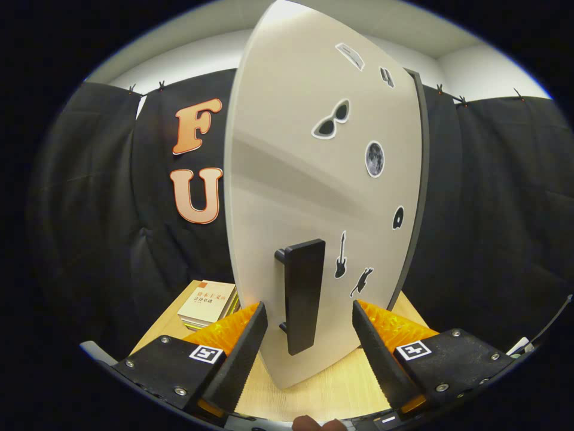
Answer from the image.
> If I'm looking through this camera, how far away is the spot at (191, 280)? [meters] Reply in plain English.
Somewhere near 0.97 m.
> From the camera's point of view, is the spot at (176, 133) or the spot at (182, 260) farther away? Reply in plain English.
The spot at (182, 260) is further away.
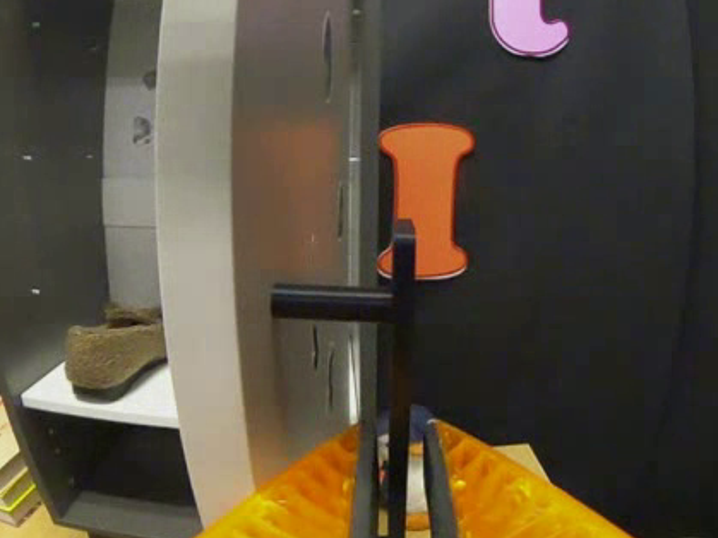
> If I'm looking through this camera, how far away is the grey shoe cabinet at (35, 122)? [meters] Reply in plain English.
Somewhere near 0.52 m.
> From the camera's point of view, is the white shelf at (137, 406) or the spot at (427, 45) farther away? Reply in plain English.
The spot at (427, 45) is further away.
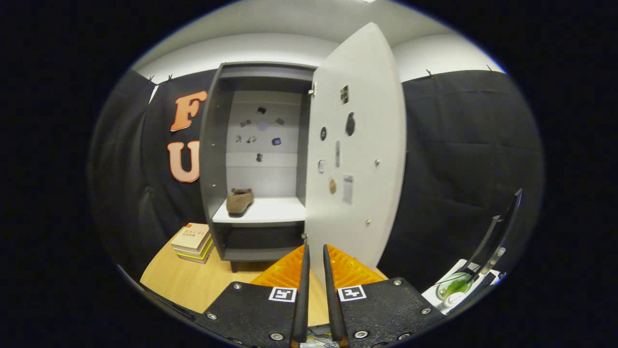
> If I'm looking through this camera, how far away is the spot at (306, 67)? [meters] Reply in plain English.
Somewhere near 0.49 m.
> From the camera's point of view, is the shoe cabinet at (215, 159) or the spot at (340, 202) farther away? Reply in plain English.
The shoe cabinet at (215, 159) is further away.
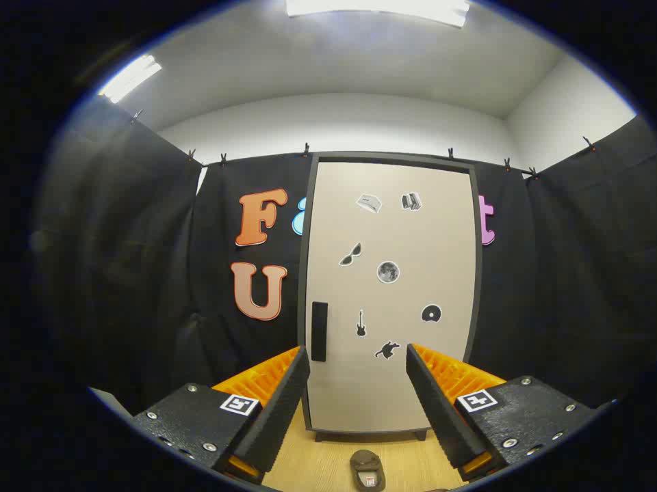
> If I'm looking through this camera, how far away is the shoe cabinet at (390, 294)? [meters] Reply in plain English.
Somewhere near 0.40 m.
> From the camera's point of view, is the spot at (300, 100) or the spot at (162, 248) farther away? Reply in plain English.
The spot at (300, 100) is further away.
